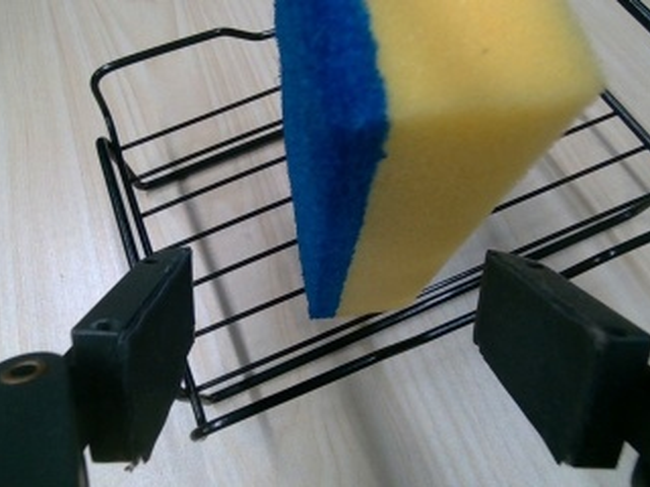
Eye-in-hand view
**Question:** distance from camera to the spot at (39, 279)?
**Answer:** 7.7 inches.

**Question:** Need depth of the spot at (508, 189) from the camera.
**Answer:** 3.0 inches.

**Question:** Point to a sponge, then give the depth in inches.
**Answer:** (431, 153), 2.4 inches

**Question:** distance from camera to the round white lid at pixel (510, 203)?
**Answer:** There isn't a round white lid in this view.

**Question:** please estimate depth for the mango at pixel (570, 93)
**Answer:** I don't see the mango anywhere in the frame.

